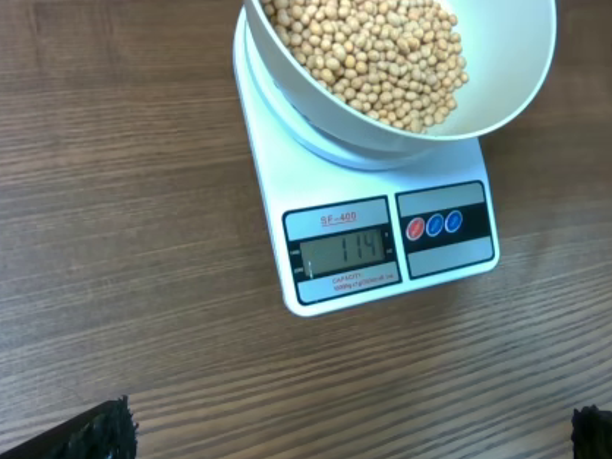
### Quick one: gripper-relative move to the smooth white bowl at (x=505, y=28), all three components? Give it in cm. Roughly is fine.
8 centimeters right, then 7 centimeters up, then 24 centimeters forward

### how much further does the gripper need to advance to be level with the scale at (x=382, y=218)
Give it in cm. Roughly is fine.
about 20 centimeters

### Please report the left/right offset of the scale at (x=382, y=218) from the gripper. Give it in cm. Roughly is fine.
1 centimeter right

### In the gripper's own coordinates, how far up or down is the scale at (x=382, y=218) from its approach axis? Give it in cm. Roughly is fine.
3 centimeters down

